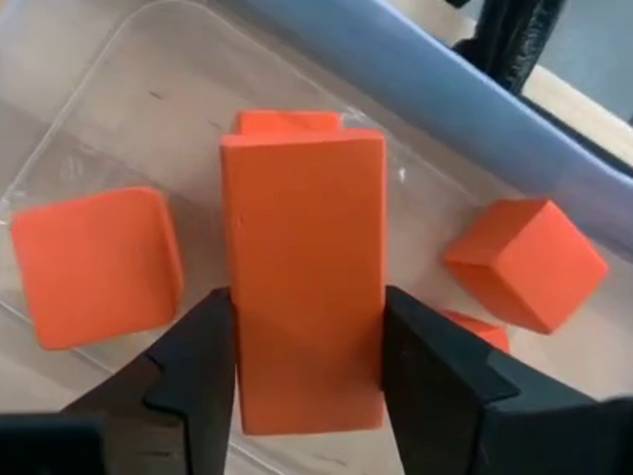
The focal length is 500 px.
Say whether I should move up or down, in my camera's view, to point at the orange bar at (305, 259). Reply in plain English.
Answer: Shift up, then it points at the orange bar at (305, 259).
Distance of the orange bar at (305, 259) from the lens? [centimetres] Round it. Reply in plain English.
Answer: Its depth is about 9 cm.
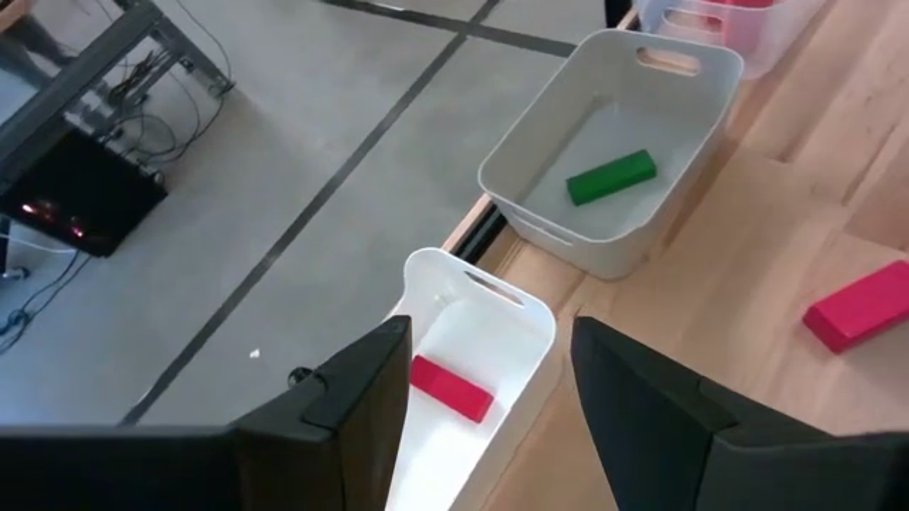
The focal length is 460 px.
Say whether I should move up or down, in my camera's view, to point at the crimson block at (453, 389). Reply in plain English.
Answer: Shift down, then it points at the crimson block at (453, 389).
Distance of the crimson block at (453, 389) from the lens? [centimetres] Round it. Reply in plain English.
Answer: Its depth is about 38 cm.
